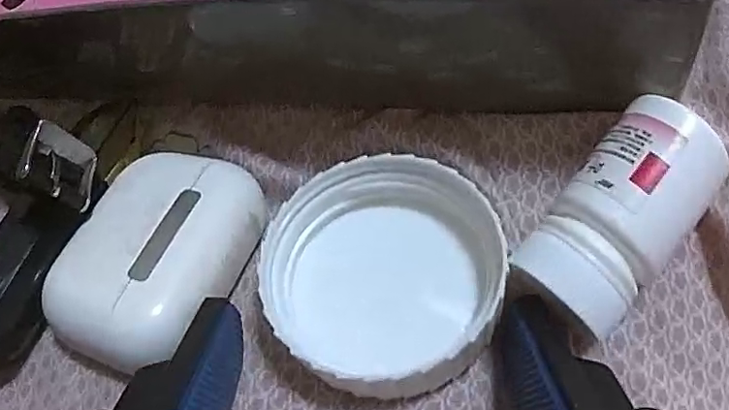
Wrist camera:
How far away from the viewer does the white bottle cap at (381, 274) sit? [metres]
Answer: About 0.12 metres.
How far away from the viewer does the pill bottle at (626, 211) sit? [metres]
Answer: About 0.10 metres.
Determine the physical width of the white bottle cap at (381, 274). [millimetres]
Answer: About 49 millimetres.
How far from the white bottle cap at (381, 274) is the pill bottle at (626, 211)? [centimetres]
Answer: About 5 centimetres.
